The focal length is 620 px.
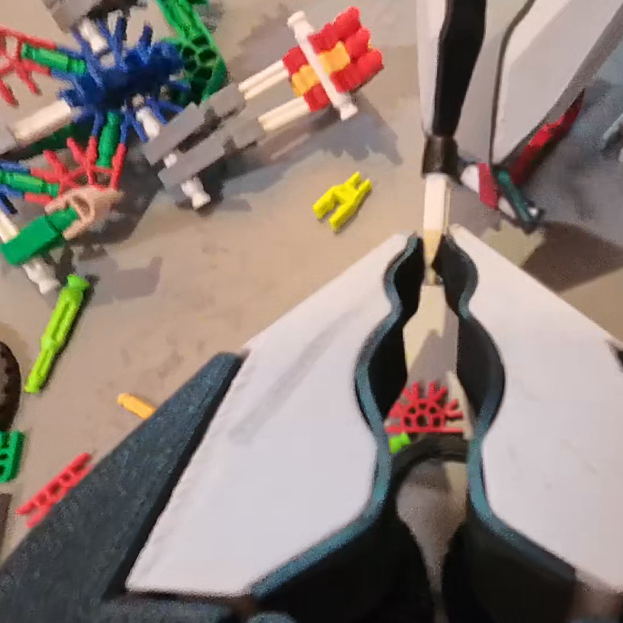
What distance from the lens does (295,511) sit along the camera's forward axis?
7.3cm

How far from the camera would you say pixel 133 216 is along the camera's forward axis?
0.224 m

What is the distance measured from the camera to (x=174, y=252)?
0.215 meters

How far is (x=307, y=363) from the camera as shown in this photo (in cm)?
9.5

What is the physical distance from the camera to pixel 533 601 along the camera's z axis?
0.219 feet

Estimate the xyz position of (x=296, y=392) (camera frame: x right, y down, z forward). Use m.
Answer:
(-0.001, 0.011, 0.090)

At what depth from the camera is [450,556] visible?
160 mm

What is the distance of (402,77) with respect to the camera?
8.53 inches

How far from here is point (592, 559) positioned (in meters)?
0.061

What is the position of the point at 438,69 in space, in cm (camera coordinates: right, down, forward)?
(3.1, -5.7, 13.9)

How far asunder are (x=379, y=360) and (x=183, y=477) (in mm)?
34

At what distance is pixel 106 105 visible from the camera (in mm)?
206

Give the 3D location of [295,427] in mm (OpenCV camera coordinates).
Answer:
(-1, 15, 85)
